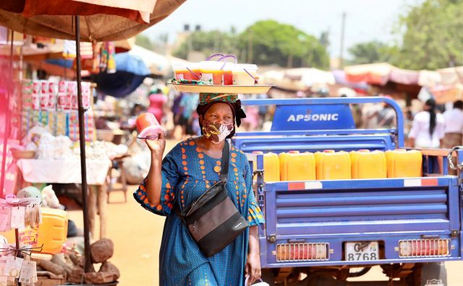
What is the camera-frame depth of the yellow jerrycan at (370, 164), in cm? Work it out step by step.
Edges: (351, 164), (386, 164)
Physical size parallel to the image plane: about 29.2 cm
Size in pixels = 386 - 351 = 35 px
Focal length: about 850 px
Distance = focal length * physical size / size in pixels = 850 * 29.2 / 35 = 709.1 cm
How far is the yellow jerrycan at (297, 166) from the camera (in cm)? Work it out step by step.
Edges: (280, 166), (315, 166)
Physical size parallel to the image plane: about 29.0 cm
Size in pixels = 315 - 280 = 35 px
Distance = focal length * physical size / size in pixels = 850 * 29.0 / 35 = 704.3 cm
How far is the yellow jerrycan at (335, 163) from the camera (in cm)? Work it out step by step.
Edges: (315, 165), (351, 165)
Physical size parallel to the image plane: about 28.9 cm
Size in pixels = 351 - 315 = 36 px
Distance = focal length * physical size / size in pixels = 850 * 28.9 / 36 = 682.4 cm
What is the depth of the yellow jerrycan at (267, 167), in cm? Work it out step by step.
Edges: (267, 152), (267, 181)
Physical size parallel to the image plane: about 23.2 cm
Size in pixels = 181 - 152 = 29 px
Distance = focal length * physical size / size in pixels = 850 * 23.2 / 29 = 680.0 cm
